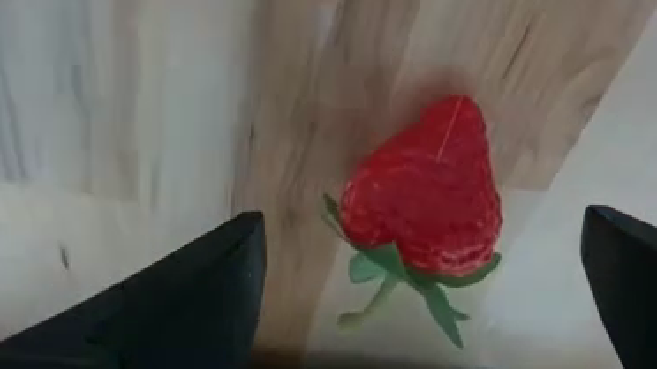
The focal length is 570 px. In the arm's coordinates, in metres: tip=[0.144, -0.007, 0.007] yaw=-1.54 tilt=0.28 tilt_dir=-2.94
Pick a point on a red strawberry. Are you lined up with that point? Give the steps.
Red strawberry: at (421, 202)
Where the gripper would land: (421, 234)
Gap right in the picture ≈ 0.000 m
Gap up in the picture ≈ 0.009 m
Picture right, in the arm's axes = (cos(yaw), sin(yaw)) = (cos(-1.54), sin(-1.54)) = (0.031, -1.000)
Picture up, in the arm's axes = (-sin(yaw), cos(yaw)) = (1.000, 0.031)
Move = gap right · picture right + gap up · picture up = 0.000 · (0.031, -1.000) + 0.009 · (1.000, 0.031) = (0.009, 0.000) m
Target = tip + move = (0.144, -0.007) + (0.009, 0.000) = (0.153, -0.007) m
Distance to move = √(0.009² + 0.000²) = 0.009 m
Lined up (within 0.02 m)? 0.009 < 0.02, so yes
